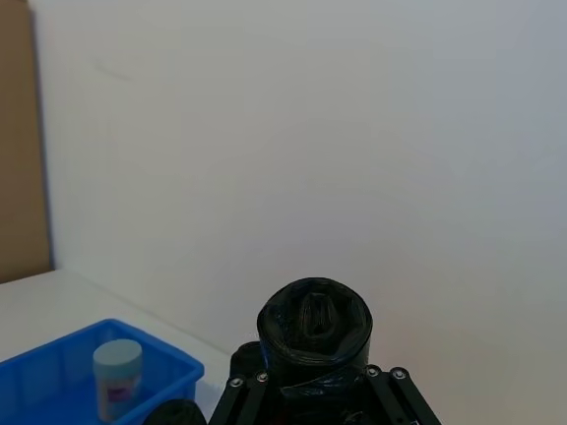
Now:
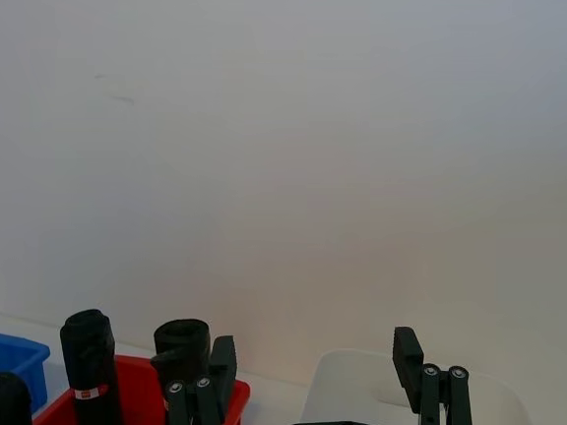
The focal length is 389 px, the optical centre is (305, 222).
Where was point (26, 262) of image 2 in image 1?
[189, 274]
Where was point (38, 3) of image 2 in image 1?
[249, 34]
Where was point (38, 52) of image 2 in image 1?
[239, 78]
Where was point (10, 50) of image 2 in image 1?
[215, 77]
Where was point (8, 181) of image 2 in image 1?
[189, 196]
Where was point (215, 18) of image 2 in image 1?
[429, 42]
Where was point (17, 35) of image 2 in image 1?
[224, 64]
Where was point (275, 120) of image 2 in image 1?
[486, 158]
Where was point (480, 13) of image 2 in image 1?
out of view
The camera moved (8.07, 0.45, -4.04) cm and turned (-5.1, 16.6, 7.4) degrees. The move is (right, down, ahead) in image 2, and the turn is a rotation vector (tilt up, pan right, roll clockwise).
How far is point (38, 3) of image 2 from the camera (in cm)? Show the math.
Same point in image 1: (249, 34)
Lens distortion: small
Corrected for the turn = (249, 34) rotated by (5.1, -16.6, -7.4) degrees = (88, -15)
Disparity in x = 88 - 38 = 50 px
Pixels from centre = 88 - 305 = -217 px
Depth = (focal length * move right - pixels from centre * move ahead) / disparity = (389 * 8.07 - (-217) * (-4.04)) / 50 = (3139.23 - 876.68) / 50 = 2262.55 / 50 = 45.3 cm
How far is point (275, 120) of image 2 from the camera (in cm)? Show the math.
Same point in image 1: (486, 158)
Lens distortion: small
Corrected for the turn = (486, 158) rotated by (5.1, -16.6, -7.4) degrees = (354, 114)
Disparity in x = 354 - 275 = 79 px
Pixels from centre = 354 - 305 = 49 px
Depth = (focal length * move right - pixels from centre * move ahead) / disparity = (389 * 8.07 - 49 * (-4.04)) / 79 = (3139.23 - (-197.96)) / 79 = 3337.19 / 79 = 42.2 cm
